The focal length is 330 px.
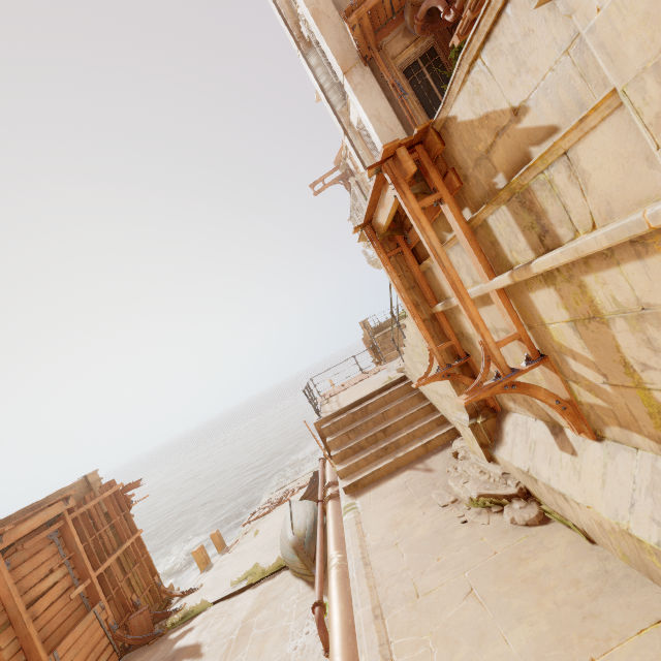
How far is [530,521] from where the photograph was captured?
4039 mm

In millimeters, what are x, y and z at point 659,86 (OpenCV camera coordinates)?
(1532, -1137, 1539)

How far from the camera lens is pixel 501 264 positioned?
3.35 meters

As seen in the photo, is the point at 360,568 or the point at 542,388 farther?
the point at 360,568

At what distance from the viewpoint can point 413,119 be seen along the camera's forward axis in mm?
8938

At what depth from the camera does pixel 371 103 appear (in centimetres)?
945

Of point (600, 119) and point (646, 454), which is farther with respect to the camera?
point (646, 454)

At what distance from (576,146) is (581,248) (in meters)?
0.64

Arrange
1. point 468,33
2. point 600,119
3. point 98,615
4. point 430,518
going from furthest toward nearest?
1. point 98,615
2. point 468,33
3. point 430,518
4. point 600,119

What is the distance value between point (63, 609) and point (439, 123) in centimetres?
1376

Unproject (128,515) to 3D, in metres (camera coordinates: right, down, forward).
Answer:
(-7.52, 6.91, 12.31)

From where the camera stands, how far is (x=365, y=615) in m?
3.94

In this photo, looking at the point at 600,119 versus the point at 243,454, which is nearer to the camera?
the point at 600,119

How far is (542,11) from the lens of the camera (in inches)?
76.3

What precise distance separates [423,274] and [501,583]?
4003 mm

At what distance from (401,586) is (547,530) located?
6.19 feet

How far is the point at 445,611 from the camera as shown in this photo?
3.51 meters

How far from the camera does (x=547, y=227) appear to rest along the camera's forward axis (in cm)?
259

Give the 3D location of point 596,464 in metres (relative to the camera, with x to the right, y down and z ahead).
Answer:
(2.58, 1.30, 3.21)

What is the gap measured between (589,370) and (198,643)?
10.3 m

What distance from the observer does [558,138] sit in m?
2.12

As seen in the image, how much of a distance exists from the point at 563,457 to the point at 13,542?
11853 mm

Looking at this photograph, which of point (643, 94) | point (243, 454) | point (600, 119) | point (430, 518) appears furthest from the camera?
point (243, 454)
